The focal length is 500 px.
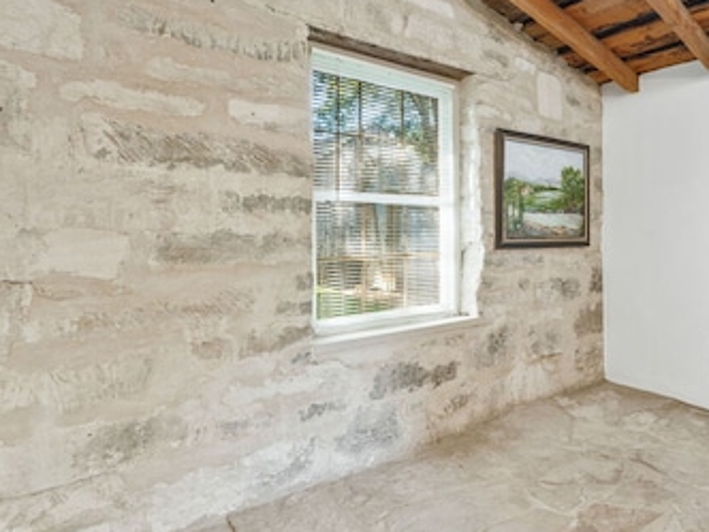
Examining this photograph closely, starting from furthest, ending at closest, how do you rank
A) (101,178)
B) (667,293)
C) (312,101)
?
(667,293) → (312,101) → (101,178)

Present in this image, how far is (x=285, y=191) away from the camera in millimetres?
2177

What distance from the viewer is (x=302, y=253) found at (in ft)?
7.29

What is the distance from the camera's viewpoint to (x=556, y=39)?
9.22 feet

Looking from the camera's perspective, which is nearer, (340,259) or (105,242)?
(105,242)

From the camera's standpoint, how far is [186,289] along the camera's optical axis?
2.05 metres

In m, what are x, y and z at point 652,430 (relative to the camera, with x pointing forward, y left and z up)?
(2.47, -1.62, -0.90)

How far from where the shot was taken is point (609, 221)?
10.4ft

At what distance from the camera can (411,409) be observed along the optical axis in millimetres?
2520

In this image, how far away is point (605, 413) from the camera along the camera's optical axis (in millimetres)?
2756

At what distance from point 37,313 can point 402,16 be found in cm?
190

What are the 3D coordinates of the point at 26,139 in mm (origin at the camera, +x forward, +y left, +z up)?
(1830, 976, 410)

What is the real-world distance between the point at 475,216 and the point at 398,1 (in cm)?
118

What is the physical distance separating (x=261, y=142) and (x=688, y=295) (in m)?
2.60

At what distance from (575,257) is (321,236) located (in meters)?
1.76

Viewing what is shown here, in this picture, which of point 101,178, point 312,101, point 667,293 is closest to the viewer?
point 101,178

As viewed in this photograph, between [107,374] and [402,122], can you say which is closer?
[107,374]

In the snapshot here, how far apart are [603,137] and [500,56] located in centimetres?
108

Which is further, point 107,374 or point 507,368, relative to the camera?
point 507,368

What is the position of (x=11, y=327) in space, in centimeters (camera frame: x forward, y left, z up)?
(185, 100, -17)

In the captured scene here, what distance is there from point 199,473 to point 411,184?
1.56 metres

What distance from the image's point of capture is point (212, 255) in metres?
2.07

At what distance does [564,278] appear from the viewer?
3062 millimetres
